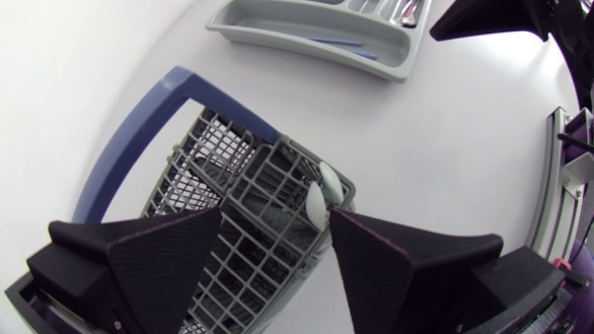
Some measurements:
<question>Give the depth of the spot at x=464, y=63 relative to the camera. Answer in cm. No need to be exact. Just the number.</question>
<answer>25</answer>
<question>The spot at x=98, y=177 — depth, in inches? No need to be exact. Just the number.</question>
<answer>3</answer>
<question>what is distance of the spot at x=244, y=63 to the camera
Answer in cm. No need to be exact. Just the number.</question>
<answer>36</answer>
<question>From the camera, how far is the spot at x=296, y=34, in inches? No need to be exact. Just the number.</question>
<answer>13</answer>
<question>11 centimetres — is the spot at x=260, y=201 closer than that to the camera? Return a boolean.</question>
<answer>False</answer>
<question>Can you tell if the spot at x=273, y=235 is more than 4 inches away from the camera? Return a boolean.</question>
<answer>True</answer>
